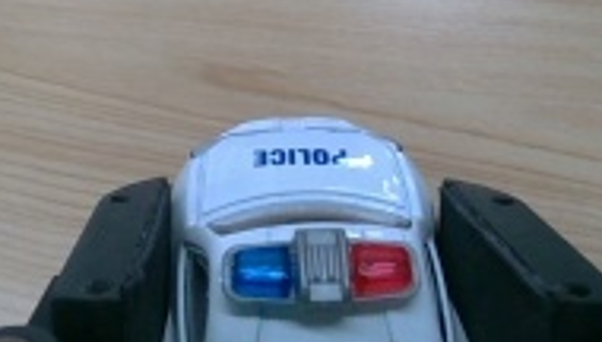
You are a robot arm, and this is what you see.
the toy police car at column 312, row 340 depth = 8.1 cm
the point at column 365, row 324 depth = 8.3 cm
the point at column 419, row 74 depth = 17.5 cm
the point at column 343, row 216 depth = 9.0 cm
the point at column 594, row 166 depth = 16.0 cm
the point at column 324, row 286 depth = 8.1 cm
